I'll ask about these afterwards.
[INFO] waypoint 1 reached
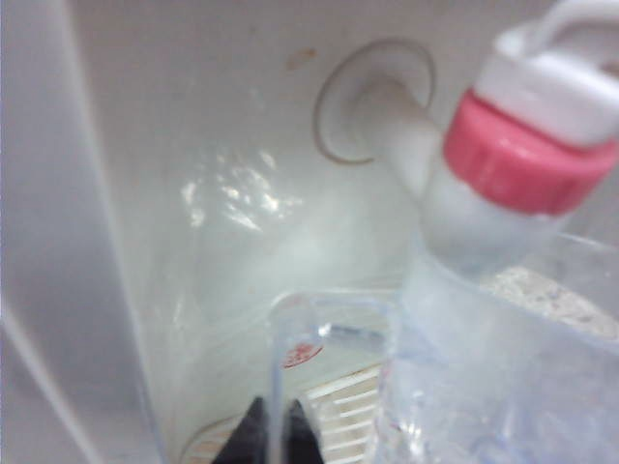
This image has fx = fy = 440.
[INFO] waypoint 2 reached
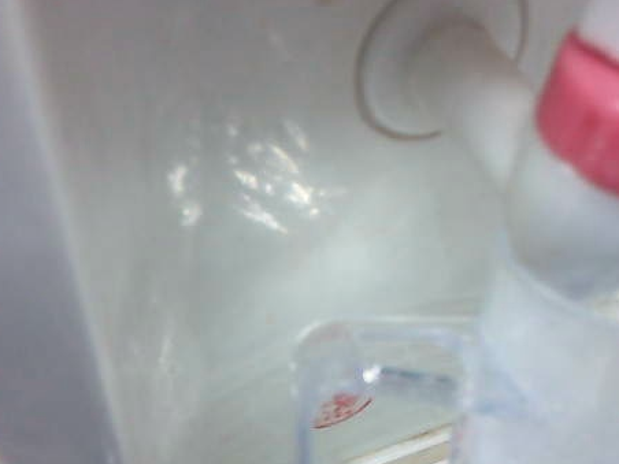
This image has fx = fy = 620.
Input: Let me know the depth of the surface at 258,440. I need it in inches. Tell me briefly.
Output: About 4.7 inches.
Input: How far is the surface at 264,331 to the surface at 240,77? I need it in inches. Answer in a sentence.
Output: It's about 1.7 inches.
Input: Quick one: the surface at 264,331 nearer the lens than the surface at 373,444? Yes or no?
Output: yes
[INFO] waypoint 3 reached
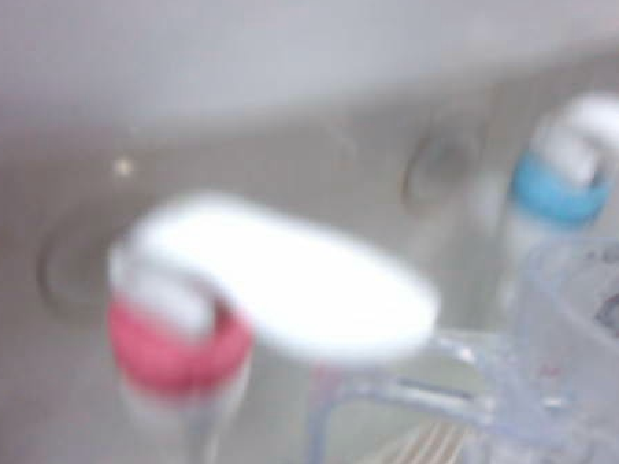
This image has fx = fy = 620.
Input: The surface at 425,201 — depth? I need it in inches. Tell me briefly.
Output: Somewhere near 7.9 inches.
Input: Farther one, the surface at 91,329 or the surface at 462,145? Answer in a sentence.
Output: The surface at 462,145 is further away.
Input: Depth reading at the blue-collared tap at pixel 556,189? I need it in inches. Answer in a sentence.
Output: I'd say 5.9 inches.
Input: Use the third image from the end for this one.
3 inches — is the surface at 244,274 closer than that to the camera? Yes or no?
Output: no
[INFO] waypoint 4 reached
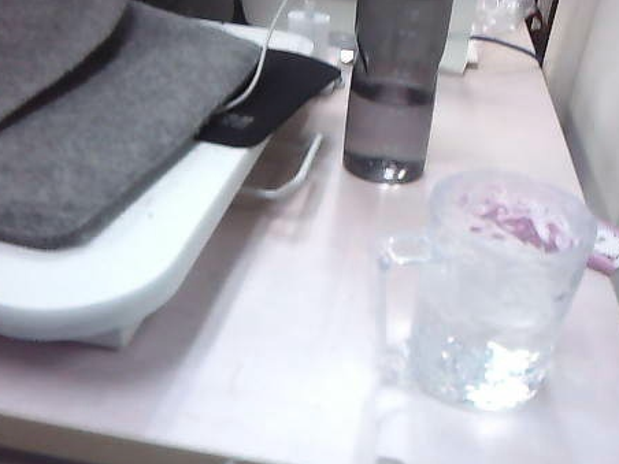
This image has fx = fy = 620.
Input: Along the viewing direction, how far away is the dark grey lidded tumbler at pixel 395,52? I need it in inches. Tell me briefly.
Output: 18.2 inches or so.
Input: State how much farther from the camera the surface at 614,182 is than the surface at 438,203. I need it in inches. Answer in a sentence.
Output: The gap is 9.6 inches.
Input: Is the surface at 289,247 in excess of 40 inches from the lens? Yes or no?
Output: no
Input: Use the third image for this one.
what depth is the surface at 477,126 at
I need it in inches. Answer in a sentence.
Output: It's 7.6 inches away.
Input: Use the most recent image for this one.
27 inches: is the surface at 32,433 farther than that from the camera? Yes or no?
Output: no
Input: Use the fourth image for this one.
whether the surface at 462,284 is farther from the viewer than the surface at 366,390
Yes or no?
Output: no
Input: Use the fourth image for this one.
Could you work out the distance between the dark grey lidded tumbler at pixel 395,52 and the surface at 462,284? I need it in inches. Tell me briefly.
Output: Approximately 9.8 inches.
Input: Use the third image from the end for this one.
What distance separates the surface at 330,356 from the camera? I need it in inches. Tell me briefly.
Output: 4.6 inches from the camera.
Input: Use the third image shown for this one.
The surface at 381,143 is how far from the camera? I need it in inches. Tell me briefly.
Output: 6.9 inches.
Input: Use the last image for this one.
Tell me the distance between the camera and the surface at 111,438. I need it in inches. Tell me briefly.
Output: Approximately 11.5 inches.
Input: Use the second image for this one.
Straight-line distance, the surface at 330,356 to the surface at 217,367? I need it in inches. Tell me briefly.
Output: Estimated: 0.9 inches.
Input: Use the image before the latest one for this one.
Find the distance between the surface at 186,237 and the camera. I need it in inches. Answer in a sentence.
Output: The camera is 3.7 inches from the surface at 186,237.
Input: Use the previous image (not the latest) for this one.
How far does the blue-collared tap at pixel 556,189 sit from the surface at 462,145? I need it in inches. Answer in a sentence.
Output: I get 1.9 inches.
